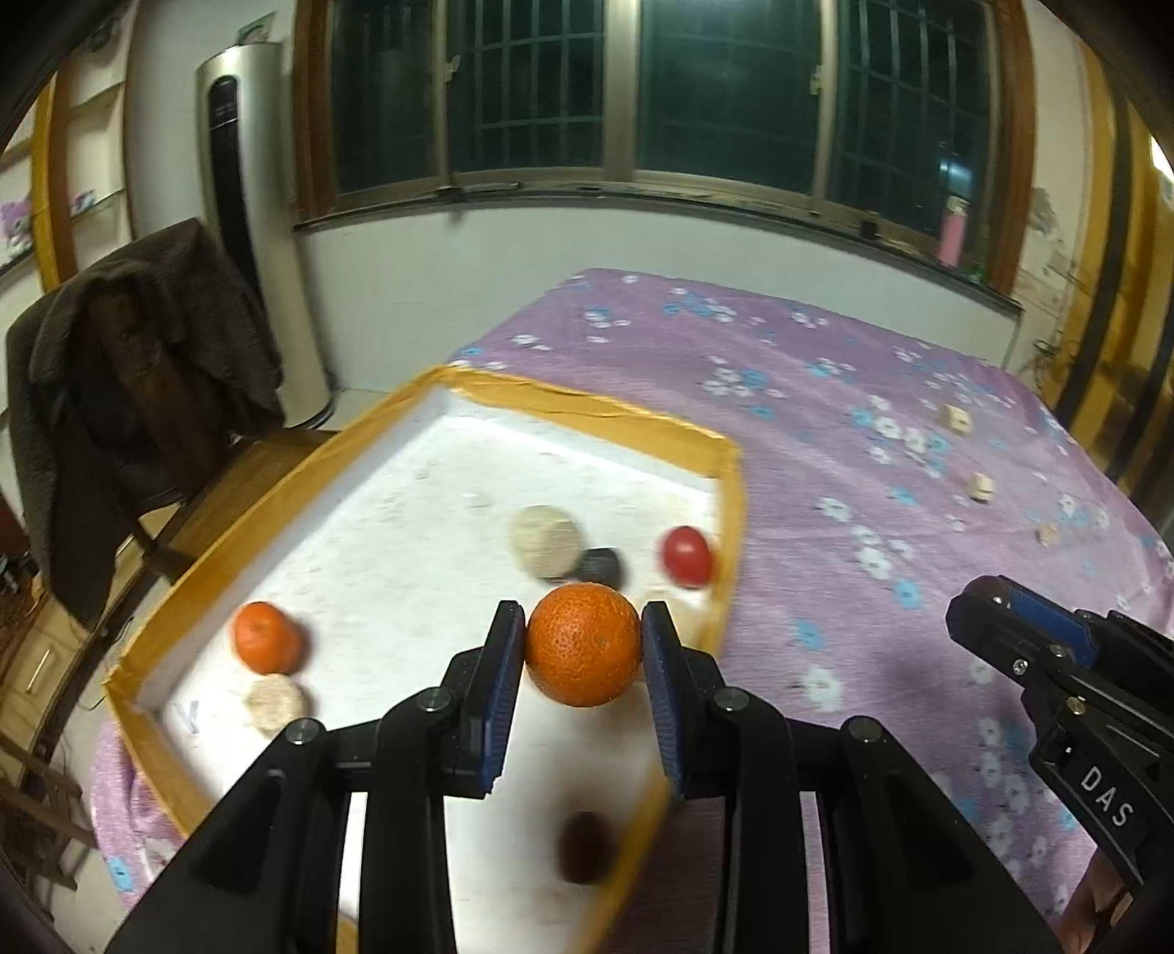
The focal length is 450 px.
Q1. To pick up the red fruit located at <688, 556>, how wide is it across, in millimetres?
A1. 26 millimetres

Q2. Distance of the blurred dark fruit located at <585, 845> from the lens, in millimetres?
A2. 129 millimetres

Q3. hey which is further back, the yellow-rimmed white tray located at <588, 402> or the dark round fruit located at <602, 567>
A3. the yellow-rimmed white tray

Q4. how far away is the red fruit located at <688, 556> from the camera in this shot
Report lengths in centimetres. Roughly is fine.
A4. 21 centimetres

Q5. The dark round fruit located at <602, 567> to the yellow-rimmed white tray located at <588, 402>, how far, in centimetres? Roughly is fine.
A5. 12 centimetres

